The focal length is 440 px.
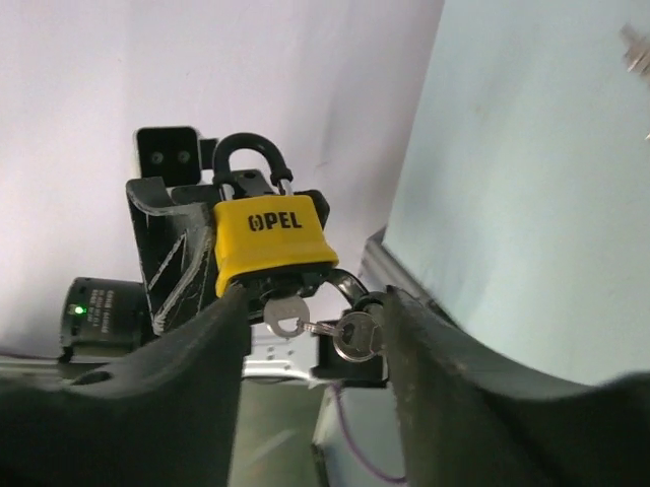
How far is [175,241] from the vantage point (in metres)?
0.224

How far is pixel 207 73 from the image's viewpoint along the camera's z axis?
2.157 ft

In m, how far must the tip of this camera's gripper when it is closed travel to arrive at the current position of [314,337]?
0.372

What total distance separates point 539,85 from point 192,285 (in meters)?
0.393

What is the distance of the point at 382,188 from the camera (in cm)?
78.6

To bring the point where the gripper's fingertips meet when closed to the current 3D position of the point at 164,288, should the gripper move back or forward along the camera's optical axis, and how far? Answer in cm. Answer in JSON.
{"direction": "forward", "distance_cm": 7.3}

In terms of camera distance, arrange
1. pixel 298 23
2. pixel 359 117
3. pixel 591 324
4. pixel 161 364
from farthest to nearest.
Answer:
pixel 359 117
pixel 298 23
pixel 591 324
pixel 161 364

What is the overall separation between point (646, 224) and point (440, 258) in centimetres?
27.5

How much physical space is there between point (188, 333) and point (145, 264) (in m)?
0.147

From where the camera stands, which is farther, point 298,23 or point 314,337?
point 298,23

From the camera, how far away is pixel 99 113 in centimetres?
64.3

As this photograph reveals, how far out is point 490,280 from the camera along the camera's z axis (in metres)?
0.468

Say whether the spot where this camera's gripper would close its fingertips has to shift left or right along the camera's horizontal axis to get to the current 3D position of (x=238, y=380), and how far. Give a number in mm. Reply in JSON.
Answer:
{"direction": "left", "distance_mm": 24}

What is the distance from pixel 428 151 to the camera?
0.635 meters

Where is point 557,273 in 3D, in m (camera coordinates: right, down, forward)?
(0.201, 0.026, 0.380)

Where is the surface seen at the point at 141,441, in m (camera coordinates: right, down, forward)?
(-0.026, 0.029, 0.062)

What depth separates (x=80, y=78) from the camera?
622mm

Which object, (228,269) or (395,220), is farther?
(395,220)

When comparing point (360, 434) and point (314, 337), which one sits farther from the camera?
point (360, 434)

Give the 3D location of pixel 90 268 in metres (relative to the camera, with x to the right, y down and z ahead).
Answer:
(-0.395, 0.042, 0.725)

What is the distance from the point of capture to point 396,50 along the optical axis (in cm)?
70.3

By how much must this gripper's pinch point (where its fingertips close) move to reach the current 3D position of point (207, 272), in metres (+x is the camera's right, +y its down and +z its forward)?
(-0.048, -0.005, 0.041)

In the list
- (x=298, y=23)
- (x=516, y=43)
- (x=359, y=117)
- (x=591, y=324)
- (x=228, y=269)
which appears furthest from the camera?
(x=359, y=117)

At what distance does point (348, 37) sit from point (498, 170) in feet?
1.165

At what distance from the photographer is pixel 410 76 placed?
2.373 ft

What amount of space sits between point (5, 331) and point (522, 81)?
864 mm

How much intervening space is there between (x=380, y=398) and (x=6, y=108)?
2.311 feet
